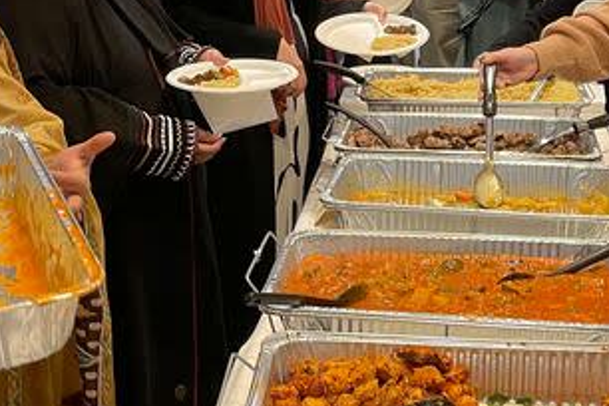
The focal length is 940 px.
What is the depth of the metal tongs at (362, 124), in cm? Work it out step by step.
Edges: (330, 102), (399, 145)
True span parallel to the image plane ~ 18.1 cm
Span in pixels = sqrt((399 - 330)**2 + (145 - 102)**2) = 81 px
Distance = focal length * true span / span in pixels = 940 * 18.1 / 81 = 210.0 cm
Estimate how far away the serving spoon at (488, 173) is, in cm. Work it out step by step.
Edges: (489, 64), (488, 208)
True span parallel to the image plane ~ 28.6 cm
Span in pixels = sqrt((489 - 488)**2 + (208 - 64)**2) = 144 px
Distance = focal length * true span / span in pixels = 940 * 28.6 / 144 = 186.7 cm
